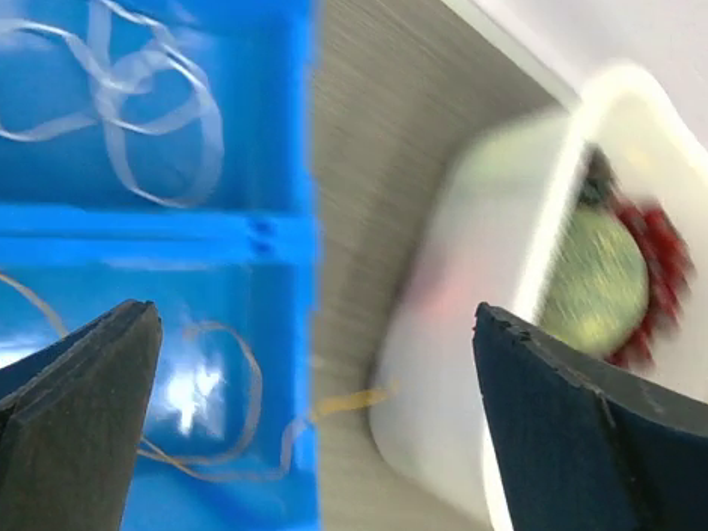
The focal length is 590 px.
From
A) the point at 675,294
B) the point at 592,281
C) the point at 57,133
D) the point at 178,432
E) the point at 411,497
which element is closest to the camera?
the point at 57,133

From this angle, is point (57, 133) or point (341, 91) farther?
point (341, 91)

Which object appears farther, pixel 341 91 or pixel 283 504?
pixel 341 91

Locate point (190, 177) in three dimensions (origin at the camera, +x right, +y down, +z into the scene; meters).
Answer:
(-0.103, -0.055, 0.365)

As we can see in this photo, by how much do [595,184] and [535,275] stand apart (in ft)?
0.67

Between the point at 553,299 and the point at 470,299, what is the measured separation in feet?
0.31

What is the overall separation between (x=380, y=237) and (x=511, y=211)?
10.8 centimetres

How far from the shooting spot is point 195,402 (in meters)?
0.37

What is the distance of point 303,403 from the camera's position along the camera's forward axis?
35.6 cm

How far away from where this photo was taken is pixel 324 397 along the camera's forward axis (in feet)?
1.41

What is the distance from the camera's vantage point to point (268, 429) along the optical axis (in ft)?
1.21

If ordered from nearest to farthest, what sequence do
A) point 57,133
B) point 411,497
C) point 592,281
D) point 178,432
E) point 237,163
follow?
point 57,133
point 178,432
point 237,163
point 592,281
point 411,497

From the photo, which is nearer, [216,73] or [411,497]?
[216,73]

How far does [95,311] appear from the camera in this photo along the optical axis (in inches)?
13.05

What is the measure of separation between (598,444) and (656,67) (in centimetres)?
60.1

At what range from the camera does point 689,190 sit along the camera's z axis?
51.6 cm

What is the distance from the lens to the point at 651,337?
518 mm

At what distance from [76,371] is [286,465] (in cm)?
27.6

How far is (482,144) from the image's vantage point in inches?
19.19

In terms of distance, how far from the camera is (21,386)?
88mm

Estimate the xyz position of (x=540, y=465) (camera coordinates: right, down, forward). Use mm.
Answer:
(32, 35, 106)

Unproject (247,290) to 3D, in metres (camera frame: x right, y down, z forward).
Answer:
(-0.070, 0.016, 0.387)

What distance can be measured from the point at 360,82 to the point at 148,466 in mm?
308
